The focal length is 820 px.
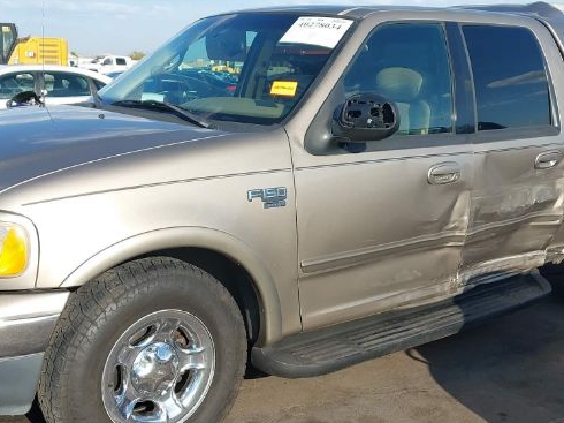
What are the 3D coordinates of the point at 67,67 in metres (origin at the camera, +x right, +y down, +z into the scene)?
(-3.34, -2.24, 12.67)

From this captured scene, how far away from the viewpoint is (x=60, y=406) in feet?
9.84

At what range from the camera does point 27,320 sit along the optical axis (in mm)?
2855

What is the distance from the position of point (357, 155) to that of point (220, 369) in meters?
1.14

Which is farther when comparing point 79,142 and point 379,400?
point 379,400

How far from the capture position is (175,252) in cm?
330

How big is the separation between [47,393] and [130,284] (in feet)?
1.64

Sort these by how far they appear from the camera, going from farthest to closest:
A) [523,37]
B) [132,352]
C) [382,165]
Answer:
1. [523,37]
2. [382,165]
3. [132,352]

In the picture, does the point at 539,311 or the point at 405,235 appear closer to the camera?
the point at 405,235

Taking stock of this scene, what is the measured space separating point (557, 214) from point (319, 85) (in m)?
2.02

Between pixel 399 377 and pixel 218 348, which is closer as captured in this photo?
pixel 218 348

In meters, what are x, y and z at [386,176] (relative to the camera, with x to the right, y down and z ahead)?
(0.49, -0.16, 3.86)

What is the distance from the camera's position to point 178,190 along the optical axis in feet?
10.4

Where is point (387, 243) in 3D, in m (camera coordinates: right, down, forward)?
(0.50, 0.15, 3.92)

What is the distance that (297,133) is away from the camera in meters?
3.60

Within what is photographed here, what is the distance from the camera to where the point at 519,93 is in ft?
15.5

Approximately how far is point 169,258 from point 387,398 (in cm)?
158

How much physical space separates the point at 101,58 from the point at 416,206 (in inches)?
1746

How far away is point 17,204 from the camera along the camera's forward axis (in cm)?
285

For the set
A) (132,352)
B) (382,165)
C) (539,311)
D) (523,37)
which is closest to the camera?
(132,352)

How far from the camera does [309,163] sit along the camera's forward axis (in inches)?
141

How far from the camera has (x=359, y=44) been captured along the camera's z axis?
3.95 m

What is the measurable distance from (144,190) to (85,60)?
50174 millimetres
